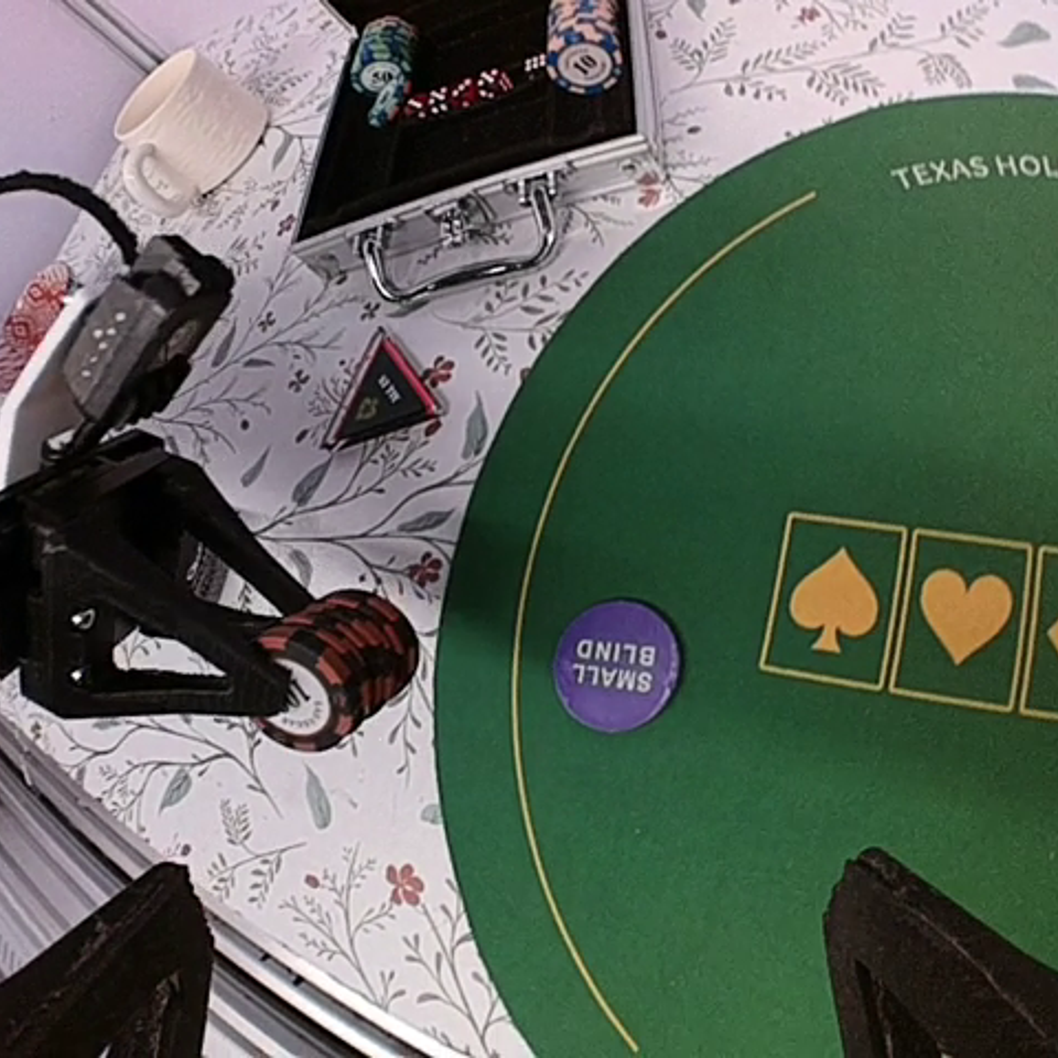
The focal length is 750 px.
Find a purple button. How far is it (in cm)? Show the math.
Position in the image: (620, 655)
Opposite edges: (570, 713), (663, 620)
Size in pixels = √((663 - 570)² + (713 - 620)²) = 132 px
Physical size ≈ 4.7 cm
Depth = focal length × physical size / size in pixels = 750 × 4.7 / 132 = 26.7 cm
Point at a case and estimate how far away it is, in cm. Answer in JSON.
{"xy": [400, 192], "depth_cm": 34.6}
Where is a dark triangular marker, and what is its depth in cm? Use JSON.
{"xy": [389, 397], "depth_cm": 35.0}
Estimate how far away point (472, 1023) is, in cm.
24.5
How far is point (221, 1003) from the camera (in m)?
0.297
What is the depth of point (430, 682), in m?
0.300
